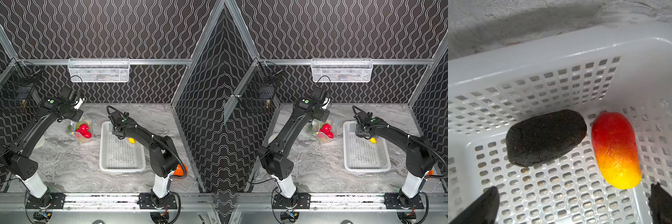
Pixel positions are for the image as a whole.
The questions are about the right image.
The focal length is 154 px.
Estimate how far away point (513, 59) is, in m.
0.095
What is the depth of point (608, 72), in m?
0.130
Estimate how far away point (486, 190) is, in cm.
18.5
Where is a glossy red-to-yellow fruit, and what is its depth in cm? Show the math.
Pixel: (615, 147)
Edges: (594, 154), (637, 146)
Size in the image = sqrt((637 - 594)^2 + (154 - 146)^2) = 44 px
Real size ≈ 4.4 cm
Depth = focal length * real size / size in the image = 154 * 4.4 / 44 = 15.4 cm
